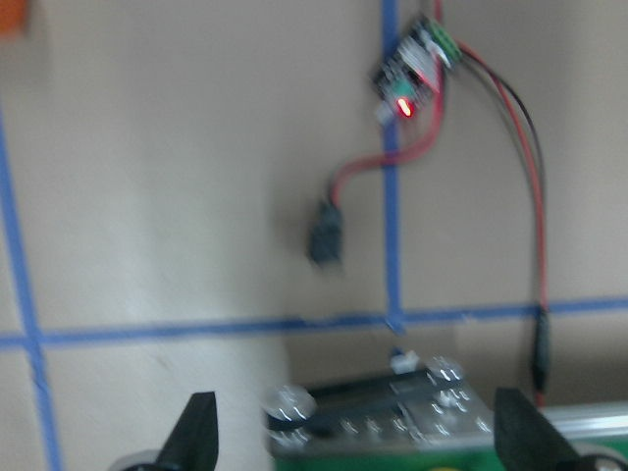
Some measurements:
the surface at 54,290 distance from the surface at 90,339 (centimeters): 3.9
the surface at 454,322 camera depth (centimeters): 31.7
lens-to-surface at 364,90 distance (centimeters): 28.8
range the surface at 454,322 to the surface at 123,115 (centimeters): 25.6
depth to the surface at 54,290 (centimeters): 29.7
